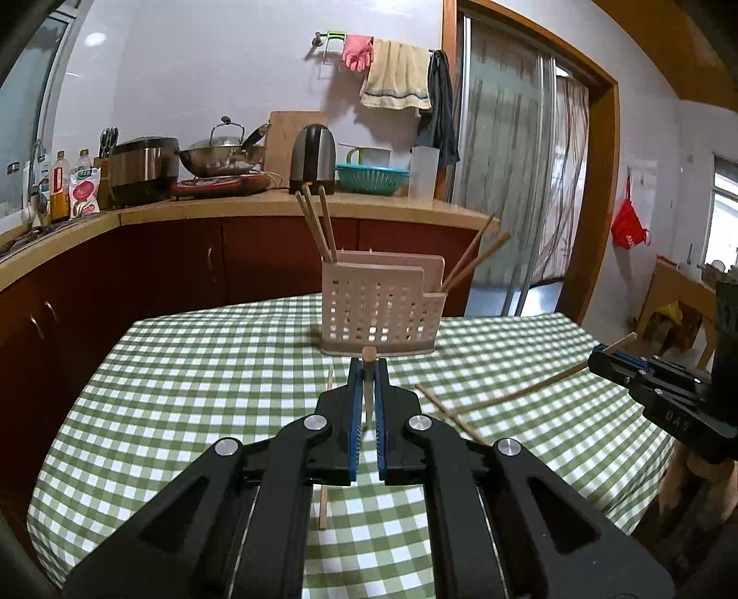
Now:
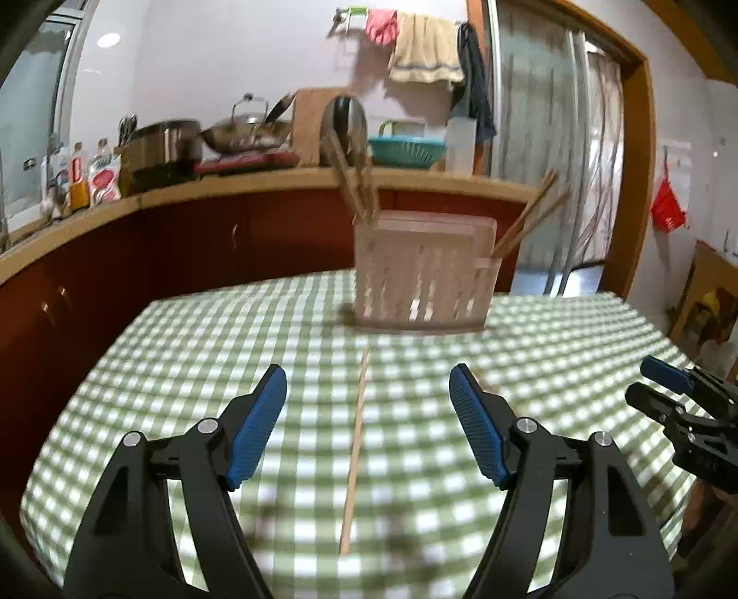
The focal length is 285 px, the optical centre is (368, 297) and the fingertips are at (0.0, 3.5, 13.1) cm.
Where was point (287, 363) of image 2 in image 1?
[265, 380]
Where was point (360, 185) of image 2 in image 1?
[324, 225]
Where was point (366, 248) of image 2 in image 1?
[330, 281]
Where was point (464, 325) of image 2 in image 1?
[415, 347]
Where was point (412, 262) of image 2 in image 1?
[369, 294]
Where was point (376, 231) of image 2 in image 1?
[339, 268]
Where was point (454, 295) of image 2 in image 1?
[406, 322]
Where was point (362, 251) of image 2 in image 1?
[327, 284]
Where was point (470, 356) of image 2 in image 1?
[418, 374]
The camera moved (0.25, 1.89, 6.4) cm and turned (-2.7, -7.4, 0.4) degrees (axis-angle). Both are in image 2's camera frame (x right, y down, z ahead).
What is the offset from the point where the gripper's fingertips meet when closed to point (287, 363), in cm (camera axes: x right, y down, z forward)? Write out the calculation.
Same point in image 1: (265, 380)
Lens distortion: too large to triangulate
Depth: about 31.1 cm
Right of the camera: about -9.3 cm
Down from the camera: about 7.6 cm
Offset = (right, down, depth) - fingertips = (-9.3, 7.6, 31.1) - (0.0, 3.5, 13.1) = (-9.3, 4.1, 18.0) cm
Between the fingers? no
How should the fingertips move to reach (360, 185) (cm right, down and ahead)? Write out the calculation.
Same point in image 1: (324, 225)
Lens distortion: too large to triangulate
Depth: about 27.0 cm
Right of the camera: about -0.8 cm
Down from the camera: about -11.2 cm
Offset = (right, down, depth) - fingertips = (-0.8, -11.2, 27.0) - (0.0, 3.5, 13.1) = (-0.8, -14.7, 13.9) cm
Between the fingers? no
